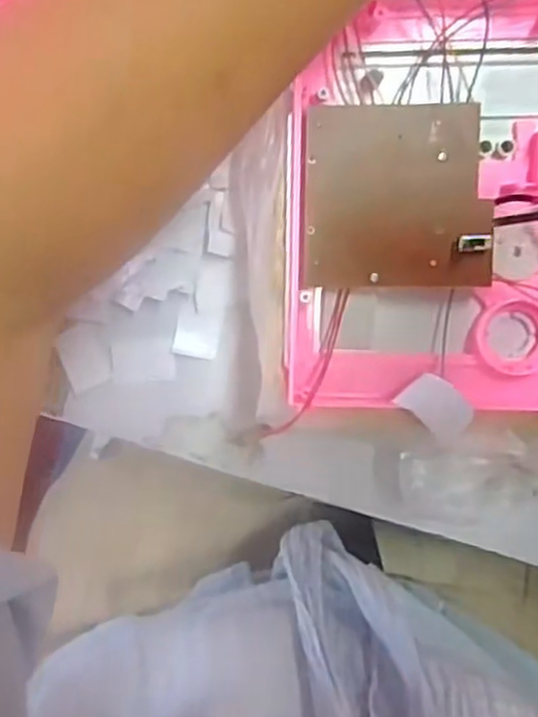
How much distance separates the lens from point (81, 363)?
329 mm

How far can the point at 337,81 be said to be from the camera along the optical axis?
293 millimetres

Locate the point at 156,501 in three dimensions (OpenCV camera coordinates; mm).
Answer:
(-65, 80, 398)

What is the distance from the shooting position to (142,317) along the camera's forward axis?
329 mm

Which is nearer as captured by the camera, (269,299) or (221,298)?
(269,299)

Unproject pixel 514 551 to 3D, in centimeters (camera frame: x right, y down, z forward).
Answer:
(11.0, 8.9, 35.9)

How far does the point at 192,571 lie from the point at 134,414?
0.11 meters

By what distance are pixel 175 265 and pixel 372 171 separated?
0.310ft

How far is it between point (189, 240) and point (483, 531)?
0.19 m

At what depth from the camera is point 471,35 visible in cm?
28.4

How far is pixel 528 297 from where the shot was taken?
1.013 feet

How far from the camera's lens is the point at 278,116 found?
0.971 ft

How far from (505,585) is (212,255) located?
0.834ft

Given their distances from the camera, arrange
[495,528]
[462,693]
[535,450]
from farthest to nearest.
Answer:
1. [495,528]
2. [535,450]
3. [462,693]

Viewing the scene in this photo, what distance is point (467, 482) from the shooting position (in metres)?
0.32

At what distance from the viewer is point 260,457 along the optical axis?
1.134 ft

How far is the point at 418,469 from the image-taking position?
32.1 cm

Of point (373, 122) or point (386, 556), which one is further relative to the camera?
point (386, 556)

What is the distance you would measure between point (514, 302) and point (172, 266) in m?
0.14

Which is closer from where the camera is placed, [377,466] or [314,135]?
[314,135]

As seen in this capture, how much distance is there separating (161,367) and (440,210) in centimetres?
13.9

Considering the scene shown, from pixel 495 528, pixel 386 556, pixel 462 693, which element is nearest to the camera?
pixel 462 693

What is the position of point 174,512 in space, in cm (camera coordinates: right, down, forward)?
(-5.5, 8.6, 39.7)
